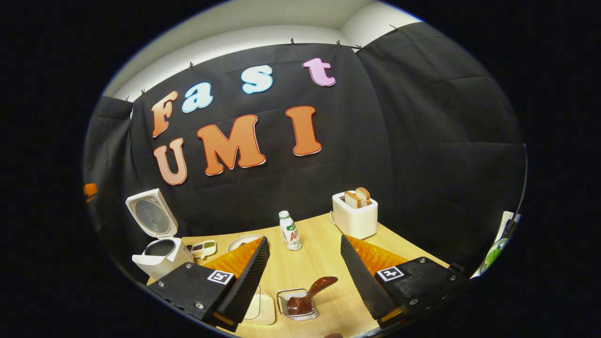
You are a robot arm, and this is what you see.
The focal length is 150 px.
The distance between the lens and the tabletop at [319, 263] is 41 cm.
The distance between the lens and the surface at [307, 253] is 48 cm.
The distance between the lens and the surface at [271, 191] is 81 cm.
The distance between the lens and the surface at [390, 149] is 87 cm.
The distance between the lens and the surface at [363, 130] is 84 cm.
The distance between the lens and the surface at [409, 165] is 73 cm.
